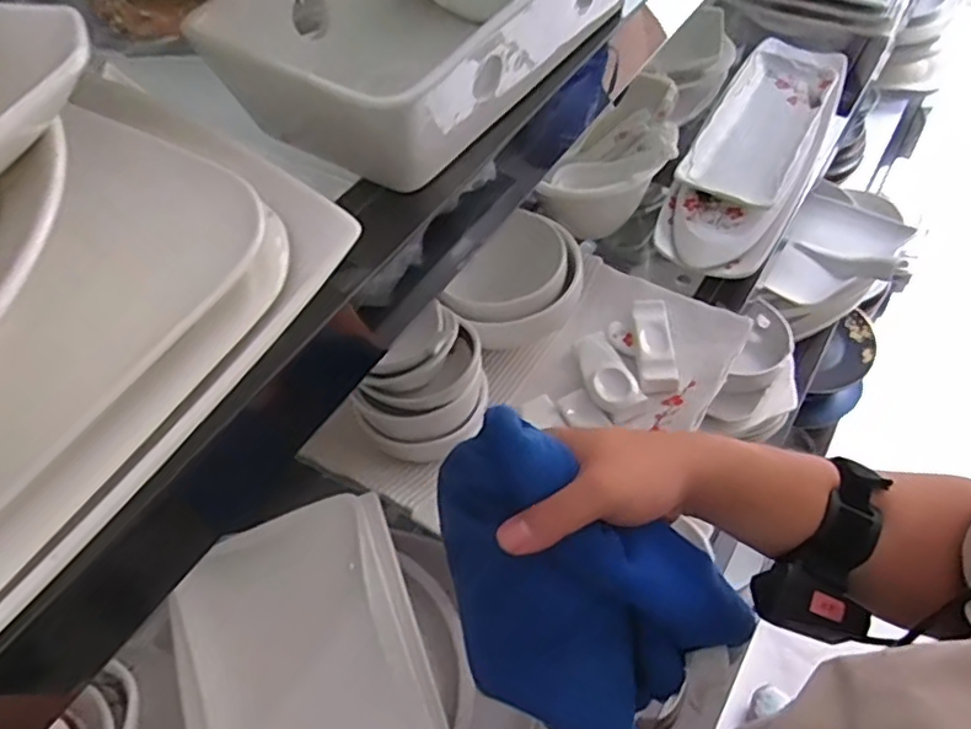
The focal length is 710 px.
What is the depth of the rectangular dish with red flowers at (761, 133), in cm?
86.8
